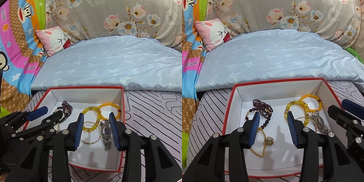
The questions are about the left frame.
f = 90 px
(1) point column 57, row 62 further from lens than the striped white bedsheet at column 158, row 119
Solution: yes
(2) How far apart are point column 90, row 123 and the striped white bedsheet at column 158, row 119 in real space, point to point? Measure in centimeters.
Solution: 18.7 centimetres
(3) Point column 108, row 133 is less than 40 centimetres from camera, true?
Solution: yes
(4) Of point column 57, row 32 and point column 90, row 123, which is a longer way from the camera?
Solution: point column 57, row 32
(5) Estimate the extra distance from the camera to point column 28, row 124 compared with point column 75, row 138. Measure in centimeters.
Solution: 10.2 centimetres
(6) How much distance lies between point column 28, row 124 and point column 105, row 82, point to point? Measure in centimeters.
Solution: 26.2 centimetres
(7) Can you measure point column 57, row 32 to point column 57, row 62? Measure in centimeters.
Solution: 50.6 centimetres
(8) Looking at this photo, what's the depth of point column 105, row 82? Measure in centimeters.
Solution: 27.5 centimetres
